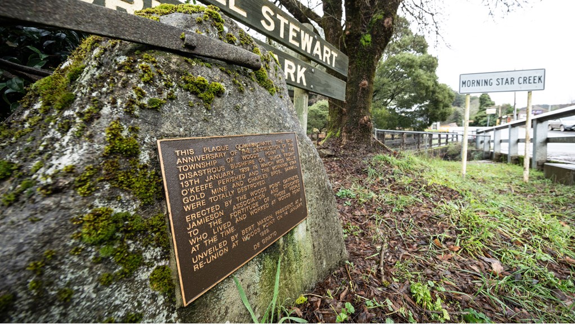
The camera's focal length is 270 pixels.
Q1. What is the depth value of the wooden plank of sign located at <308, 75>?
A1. 79.0 inches.

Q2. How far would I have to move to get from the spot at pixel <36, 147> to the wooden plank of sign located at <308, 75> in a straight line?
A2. 62.7 inches.

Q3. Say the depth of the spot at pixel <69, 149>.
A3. 34.2 inches.

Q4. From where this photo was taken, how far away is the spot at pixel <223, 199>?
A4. 41.0 inches.

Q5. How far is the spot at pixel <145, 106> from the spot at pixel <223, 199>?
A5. 16.9 inches.

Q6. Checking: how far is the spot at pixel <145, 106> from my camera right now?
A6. 37.9 inches.

